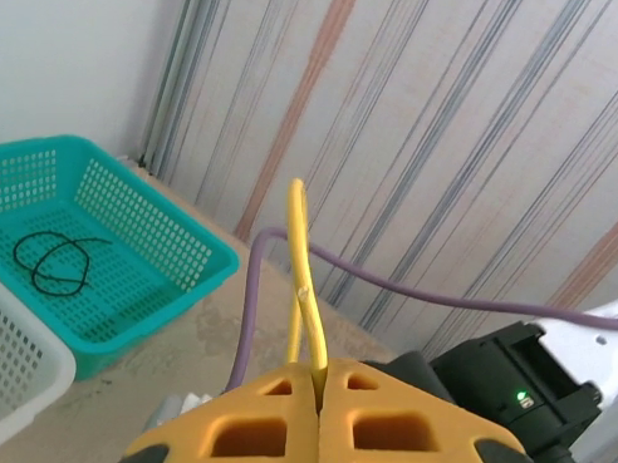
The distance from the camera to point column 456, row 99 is 715 mm.
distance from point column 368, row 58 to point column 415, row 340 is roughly 490 mm
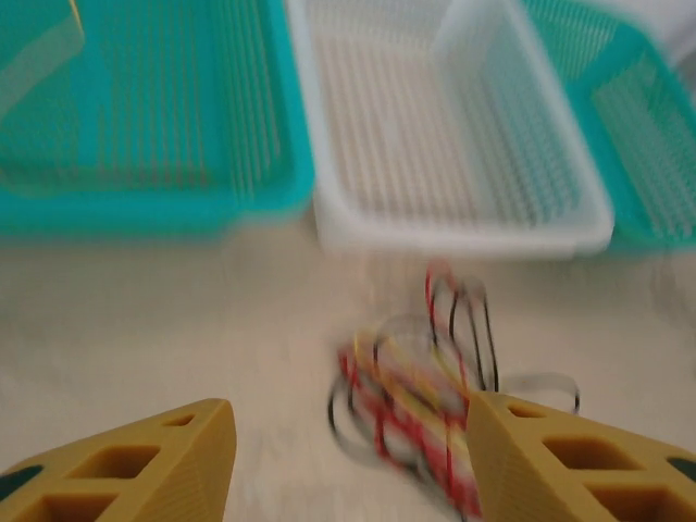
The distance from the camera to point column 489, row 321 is 394 mm.
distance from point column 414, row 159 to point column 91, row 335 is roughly 323 mm
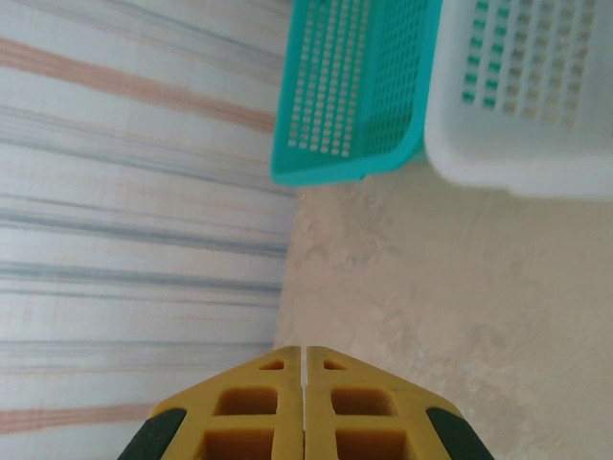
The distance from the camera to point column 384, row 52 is 452 mm.
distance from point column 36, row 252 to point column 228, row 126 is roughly 351 mm
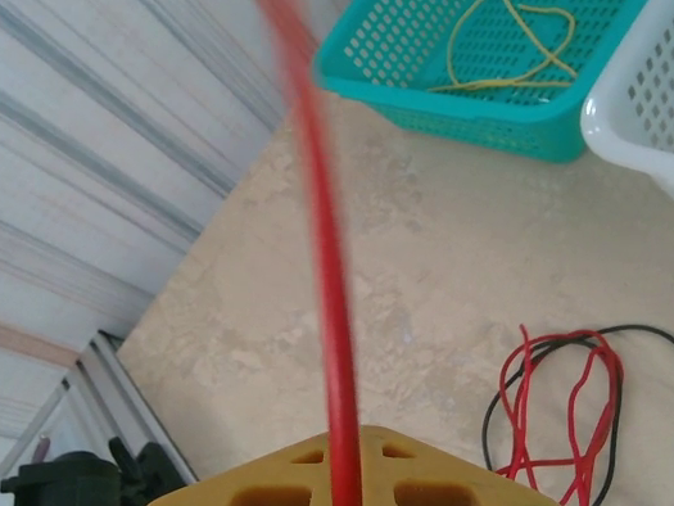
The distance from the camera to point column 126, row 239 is 648 mm.
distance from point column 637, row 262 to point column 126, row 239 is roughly 566 mm
